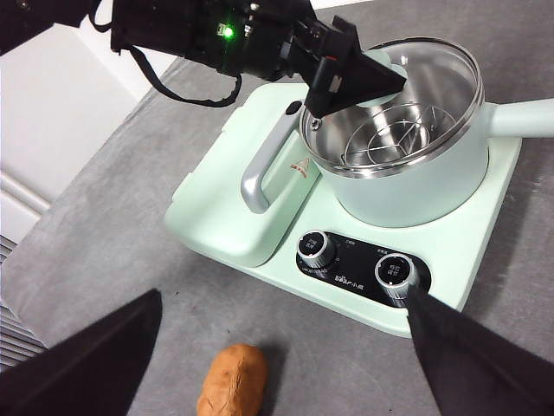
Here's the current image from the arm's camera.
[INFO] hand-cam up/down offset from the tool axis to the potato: Down 207mm.
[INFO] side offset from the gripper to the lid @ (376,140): Right 92mm.
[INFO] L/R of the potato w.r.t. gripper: Left.
